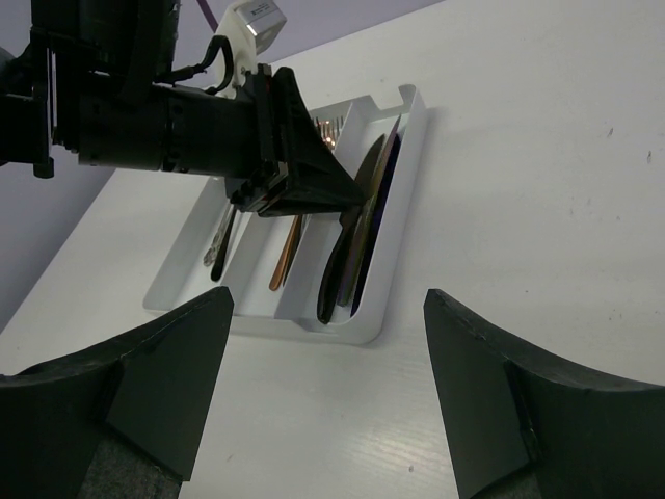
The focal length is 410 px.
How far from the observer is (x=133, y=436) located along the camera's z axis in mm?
83

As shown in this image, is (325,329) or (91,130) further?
(325,329)

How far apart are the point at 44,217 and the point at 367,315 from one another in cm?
71.6

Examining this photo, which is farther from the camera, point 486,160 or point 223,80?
point 486,160

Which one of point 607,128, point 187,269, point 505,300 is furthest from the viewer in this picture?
point 187,269

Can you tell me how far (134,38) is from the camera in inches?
8.61

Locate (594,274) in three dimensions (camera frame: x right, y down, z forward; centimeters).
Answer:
(16.1, 1.8, 25.7)

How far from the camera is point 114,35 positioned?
0.219 meters

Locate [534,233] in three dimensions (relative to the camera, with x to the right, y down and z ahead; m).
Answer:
(0.139, -0.009, 0.293)

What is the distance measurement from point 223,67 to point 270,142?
0.297 ft

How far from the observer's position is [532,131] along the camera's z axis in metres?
0.346

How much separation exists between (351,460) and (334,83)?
46.8 cm

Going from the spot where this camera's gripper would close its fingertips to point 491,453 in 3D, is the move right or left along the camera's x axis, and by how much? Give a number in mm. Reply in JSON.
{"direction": "right", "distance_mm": 37}

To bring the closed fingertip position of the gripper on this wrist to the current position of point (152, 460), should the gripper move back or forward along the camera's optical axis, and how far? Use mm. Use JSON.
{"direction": "back", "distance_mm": 59}

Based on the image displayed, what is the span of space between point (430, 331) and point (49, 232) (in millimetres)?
825

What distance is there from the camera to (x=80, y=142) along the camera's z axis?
23.4 centimetres

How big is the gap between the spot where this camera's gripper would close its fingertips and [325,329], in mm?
188

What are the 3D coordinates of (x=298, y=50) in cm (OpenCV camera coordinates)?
(-7.1, -32.5, 67.3)

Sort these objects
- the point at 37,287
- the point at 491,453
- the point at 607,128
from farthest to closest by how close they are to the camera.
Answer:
the point at 37,287 → the point at 607,128 → the point at 491,453

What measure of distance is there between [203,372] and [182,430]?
1.9 cm

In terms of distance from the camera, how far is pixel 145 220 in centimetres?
60.5

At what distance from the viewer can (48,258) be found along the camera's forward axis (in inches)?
28.88

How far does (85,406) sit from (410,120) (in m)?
0.365

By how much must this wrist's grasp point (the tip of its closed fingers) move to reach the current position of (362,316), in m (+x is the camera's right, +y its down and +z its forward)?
(0.020, 0.031, 0.142)

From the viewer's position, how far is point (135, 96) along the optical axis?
0.778 feet

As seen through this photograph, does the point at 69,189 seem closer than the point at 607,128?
No

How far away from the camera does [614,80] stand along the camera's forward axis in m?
0.334
